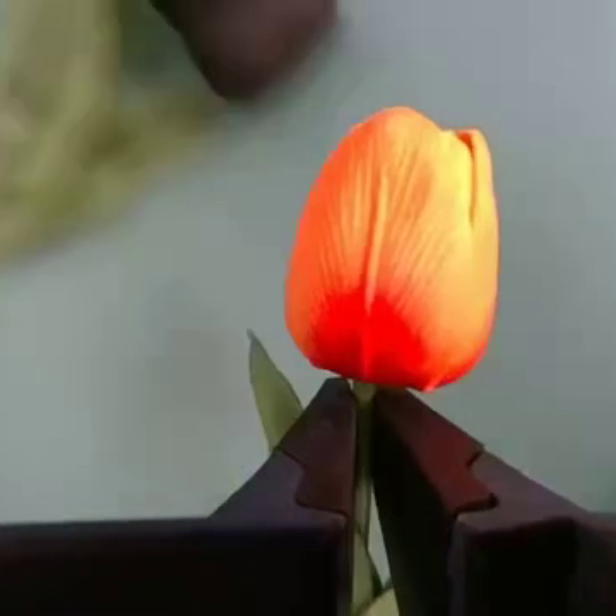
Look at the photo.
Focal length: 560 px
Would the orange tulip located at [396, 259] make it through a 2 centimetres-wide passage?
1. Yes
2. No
2
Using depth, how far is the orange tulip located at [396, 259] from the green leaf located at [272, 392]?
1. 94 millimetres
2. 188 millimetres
1
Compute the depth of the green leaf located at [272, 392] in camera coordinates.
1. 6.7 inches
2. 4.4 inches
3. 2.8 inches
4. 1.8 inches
1
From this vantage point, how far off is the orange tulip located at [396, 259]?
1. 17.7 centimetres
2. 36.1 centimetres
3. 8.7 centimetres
3
